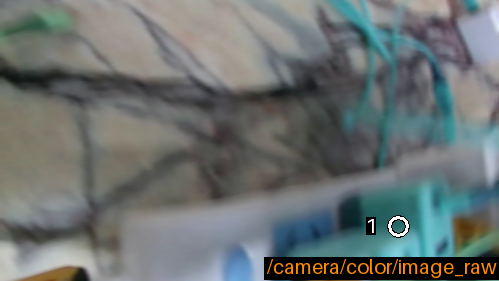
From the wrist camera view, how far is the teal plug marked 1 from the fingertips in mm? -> About 92 mm.
